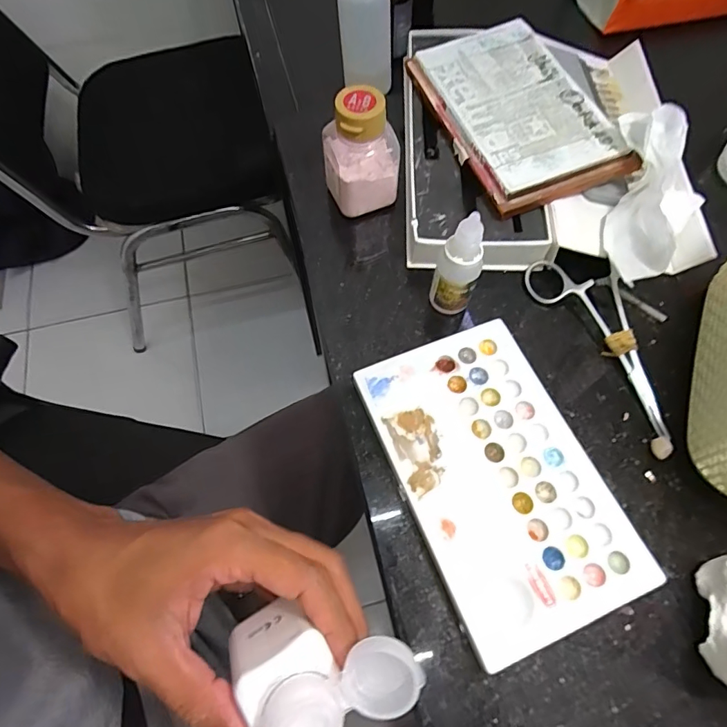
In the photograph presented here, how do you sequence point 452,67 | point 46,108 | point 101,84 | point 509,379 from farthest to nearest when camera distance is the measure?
point 46,108
point 101,84
point 452,67
point 509,379

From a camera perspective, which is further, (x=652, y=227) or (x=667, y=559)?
(x=652, y=227)

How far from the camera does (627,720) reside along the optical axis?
201 mm

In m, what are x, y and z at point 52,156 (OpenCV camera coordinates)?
(-0.780, -0.519, 1.159)

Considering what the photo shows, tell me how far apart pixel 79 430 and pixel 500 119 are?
614 mm

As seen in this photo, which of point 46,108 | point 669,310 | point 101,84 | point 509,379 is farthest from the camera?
point 46,108

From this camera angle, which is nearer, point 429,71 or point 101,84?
point 429,71

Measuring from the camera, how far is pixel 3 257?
1.185m

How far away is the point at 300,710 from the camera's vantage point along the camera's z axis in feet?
0.569

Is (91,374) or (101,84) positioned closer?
(101,84)

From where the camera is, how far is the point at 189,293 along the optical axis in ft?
3.934

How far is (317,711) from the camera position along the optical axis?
0.174m

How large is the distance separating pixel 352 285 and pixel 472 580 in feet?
0.601

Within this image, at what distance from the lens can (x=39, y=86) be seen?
985 millimetres

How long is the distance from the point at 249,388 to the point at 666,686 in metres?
1.175

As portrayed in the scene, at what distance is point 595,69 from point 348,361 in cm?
31.3

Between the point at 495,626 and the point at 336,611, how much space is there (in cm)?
7.2

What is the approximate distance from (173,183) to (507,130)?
96.8 centimetres

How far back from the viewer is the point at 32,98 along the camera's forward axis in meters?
1.012

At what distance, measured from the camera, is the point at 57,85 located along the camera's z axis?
0.961 meters

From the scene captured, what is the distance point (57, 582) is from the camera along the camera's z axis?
8.21 inches

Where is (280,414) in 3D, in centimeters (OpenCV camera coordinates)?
(-9.9, 6.1, 54.7)

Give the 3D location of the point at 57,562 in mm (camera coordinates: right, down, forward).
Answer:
(-142, 92, 214)
